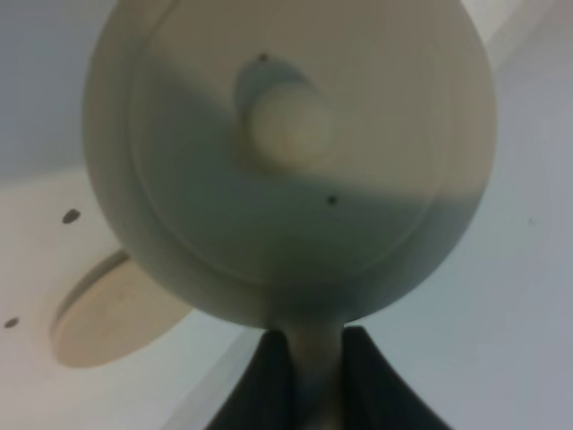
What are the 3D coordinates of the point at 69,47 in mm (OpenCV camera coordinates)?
(-70, -54, 175)

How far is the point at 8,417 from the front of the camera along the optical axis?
0.341 meters

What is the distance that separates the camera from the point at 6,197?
8.06 inches

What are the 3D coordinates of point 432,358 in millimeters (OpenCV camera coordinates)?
(131, 129, 497)

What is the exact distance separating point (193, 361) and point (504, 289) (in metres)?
0.280

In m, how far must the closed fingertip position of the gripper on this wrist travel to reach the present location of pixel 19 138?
0.130

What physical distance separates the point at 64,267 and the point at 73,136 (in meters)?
0.084

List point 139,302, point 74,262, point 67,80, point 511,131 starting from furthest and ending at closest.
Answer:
point 511,131 → point 139,302 → point 74,262 → point 67,80

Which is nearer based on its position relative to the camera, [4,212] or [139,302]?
[4,212]

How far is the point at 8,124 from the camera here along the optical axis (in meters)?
0.181

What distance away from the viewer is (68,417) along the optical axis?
406mm

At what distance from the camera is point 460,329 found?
483mm

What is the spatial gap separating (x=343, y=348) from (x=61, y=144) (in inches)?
5.74

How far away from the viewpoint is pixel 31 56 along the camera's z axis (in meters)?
0.169

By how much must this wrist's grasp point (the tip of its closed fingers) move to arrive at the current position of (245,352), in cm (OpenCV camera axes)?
(-4.8, 11.4, 45.8)

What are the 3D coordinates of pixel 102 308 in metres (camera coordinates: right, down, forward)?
(-0.100, 0.050, 0.297)

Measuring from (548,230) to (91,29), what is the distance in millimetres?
391

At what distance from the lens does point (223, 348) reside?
0.528m

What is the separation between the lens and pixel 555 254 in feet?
1.478

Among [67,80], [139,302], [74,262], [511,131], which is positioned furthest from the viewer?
[511,131]

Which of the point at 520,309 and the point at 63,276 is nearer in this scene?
the point at 63,276

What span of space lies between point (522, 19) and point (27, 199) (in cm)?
37.1

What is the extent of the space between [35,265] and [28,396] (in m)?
0.135

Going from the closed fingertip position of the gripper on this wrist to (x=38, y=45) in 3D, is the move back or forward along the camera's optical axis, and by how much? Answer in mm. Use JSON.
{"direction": "forward", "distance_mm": 47}

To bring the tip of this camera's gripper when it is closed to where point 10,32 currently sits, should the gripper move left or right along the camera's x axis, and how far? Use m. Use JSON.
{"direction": "left", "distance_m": 0.083}

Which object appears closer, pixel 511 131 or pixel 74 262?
pixel 74 262

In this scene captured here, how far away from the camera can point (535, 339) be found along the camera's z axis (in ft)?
1.512
